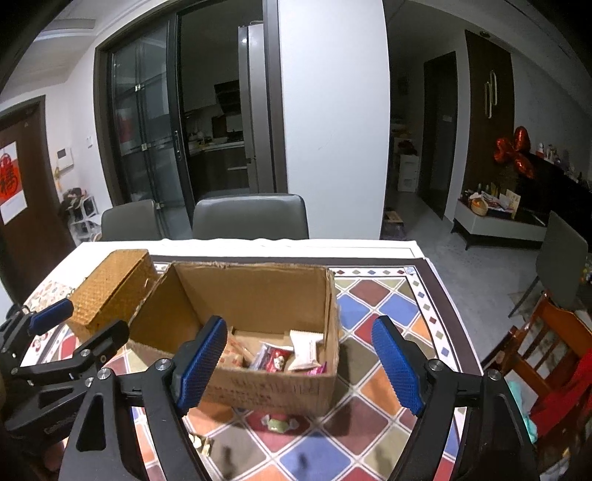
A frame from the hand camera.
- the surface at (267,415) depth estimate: 24.8 cm
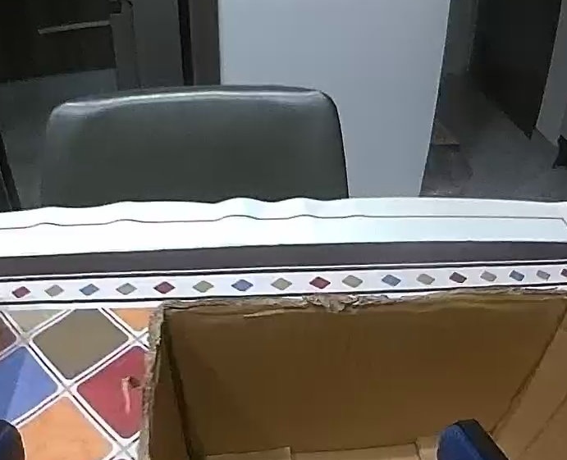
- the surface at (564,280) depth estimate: 49.2 cm
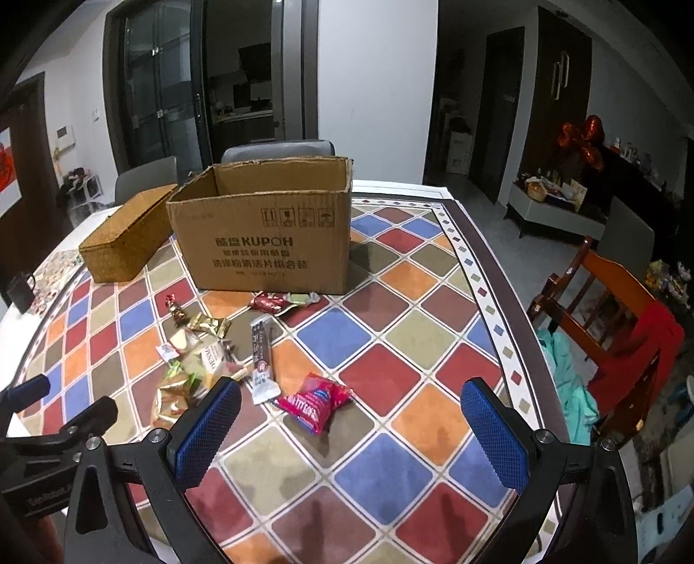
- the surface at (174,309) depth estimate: 31.3 cm
